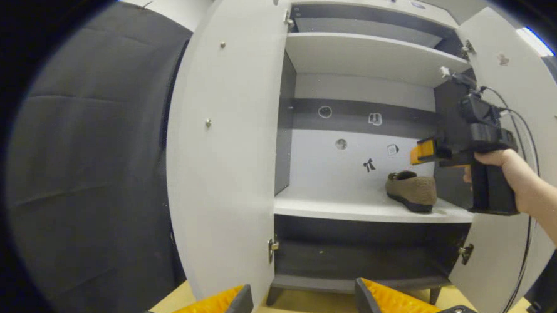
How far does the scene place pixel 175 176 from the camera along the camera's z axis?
0.461 feet

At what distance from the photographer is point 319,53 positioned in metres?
0.485

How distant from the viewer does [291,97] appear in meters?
0.561

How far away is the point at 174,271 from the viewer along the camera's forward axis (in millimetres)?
641

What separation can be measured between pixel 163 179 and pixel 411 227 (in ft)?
2.873

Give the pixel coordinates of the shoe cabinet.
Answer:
[359,206]

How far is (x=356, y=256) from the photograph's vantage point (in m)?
0.426

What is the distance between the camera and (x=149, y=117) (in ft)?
2.226

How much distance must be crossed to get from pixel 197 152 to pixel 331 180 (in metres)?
0.478

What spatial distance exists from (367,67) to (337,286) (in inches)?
26.02

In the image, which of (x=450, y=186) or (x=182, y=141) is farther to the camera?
(x=450, y=186)

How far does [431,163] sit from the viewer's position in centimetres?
50.3

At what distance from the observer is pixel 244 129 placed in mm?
247

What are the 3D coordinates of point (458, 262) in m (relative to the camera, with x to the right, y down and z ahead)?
(0.415, 0.258, 0.252)

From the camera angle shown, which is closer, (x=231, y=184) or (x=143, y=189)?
(x=231, y=184)

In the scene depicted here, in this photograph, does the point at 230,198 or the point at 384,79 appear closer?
the point at 230,198

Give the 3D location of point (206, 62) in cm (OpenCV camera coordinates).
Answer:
(-6.9, -10.3, 16.3)

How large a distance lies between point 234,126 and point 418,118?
0.581 metres
